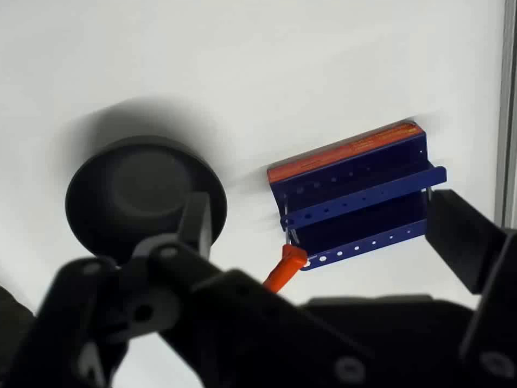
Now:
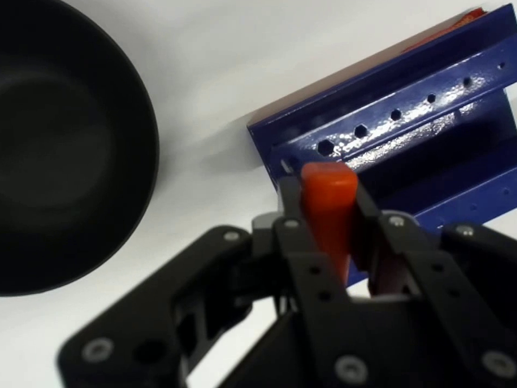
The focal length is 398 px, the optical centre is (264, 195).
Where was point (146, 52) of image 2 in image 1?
[209, 126]
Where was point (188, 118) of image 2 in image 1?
[233, 164]
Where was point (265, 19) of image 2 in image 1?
[288, 110]
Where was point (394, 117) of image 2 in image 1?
[354, 197]
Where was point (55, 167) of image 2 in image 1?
[151, 190]
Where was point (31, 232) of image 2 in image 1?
[140, 225]
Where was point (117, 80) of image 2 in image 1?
[196, 158]
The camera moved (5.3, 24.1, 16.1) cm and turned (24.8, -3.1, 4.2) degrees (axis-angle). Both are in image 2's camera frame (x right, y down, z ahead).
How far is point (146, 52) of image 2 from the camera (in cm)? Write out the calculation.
Same point in image 1: (209, 126)
Lens distortion: small
With the camera's turn undone = (209, 126) rotated by (-24.8, 3.1, -4.2) degrees = (232, 305)
Parallax in y = 305 - 52 = 253 px
Pixels from centre = 305 - 195 = 110 px
Depth = (focal length * move down - pixels from centre * move ahead) / parallax = (398 * 24.1 - 110 * 16.1) / 253 = (9591.8 - 1771) / 253 = 7820.8 / 253 = 30.9 cm
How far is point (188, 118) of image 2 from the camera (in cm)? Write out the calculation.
Same point in image 1: (233, 164)
Lens distortion: small
With the camera's turn undone = (233, 164) rotated by (-24.8, 3.1, -4.2) degrees = (258, 344)
Parallax in y = 344 - 118 = 226 px
Pixels from centre = 344 - 195 = 149 px
Depth = (focal length * move down - pixels from centre * move ahead) / parallax = (398 * 24.1 - 149 * 16.1) / 226 = (9591.8 - 2398.9) / 226 = 7192.9 / 226 = 31.8 cm
